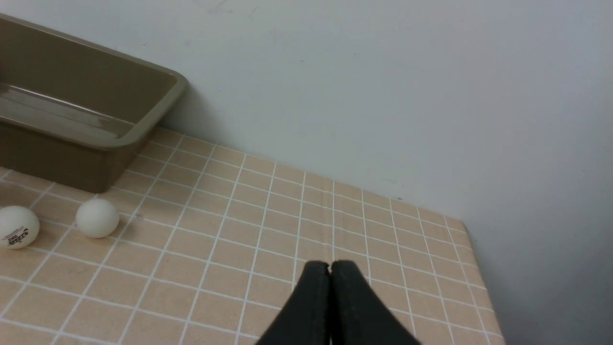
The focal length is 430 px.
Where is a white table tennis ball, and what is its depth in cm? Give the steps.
Location: (96, 219)
Edges: (82, 204), (111, 232)
Apparent size = sqrt((111 - 82)^2 + (232 - 204)^2) = 40 px
Physical size: about 3.9 cm
Distance from the camera = focal length * physical size / apparent size = 430 * 3.9 / 40 = 41.9 cm
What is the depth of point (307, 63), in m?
0.592
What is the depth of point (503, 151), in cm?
64.1
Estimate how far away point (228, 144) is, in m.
0.674
